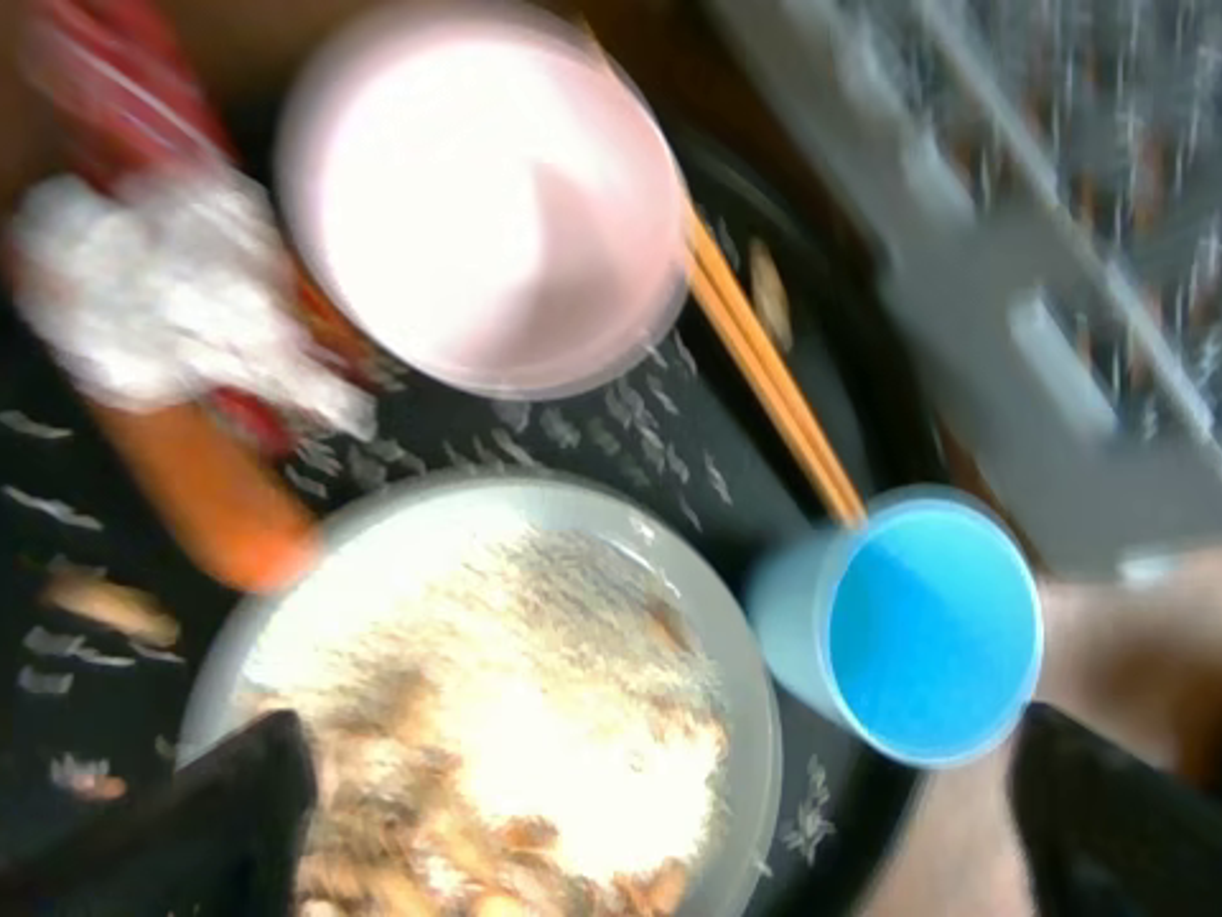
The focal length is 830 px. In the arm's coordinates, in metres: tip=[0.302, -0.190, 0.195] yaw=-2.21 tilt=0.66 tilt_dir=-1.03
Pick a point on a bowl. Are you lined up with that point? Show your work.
Bowl: at (451, 500)
Going straight down, the gripper lands at: (499, 642)
Offset right in the image: about -0.017 m
Offset up in the image: about 0.047 m
Image right, in the arm's axes = (cos(yaw), sin(yaw)) = (cos(-2.21), sin(-2.21)) = (-0.597, -0.803)
Image up, in the arm's axes = (-sin(yaw), cos(yaw)) = (0.803, -0.597)
Move = offset right * image right + offset up * image up = -0.017 * (-0.597, -0.803) + 0.047 * (0.803, -0.597) = (0.048, -0.014) m
New position = tip + move = (0.302, -0.190) + (0.048, -0.014) = (0.350, -0.204) m
Length of the move = sqrt(0.048^2 + (-0.014)^2) = 0.050 m
Lined up (within 0.02 m)? 0.050 >= 0.02, so no
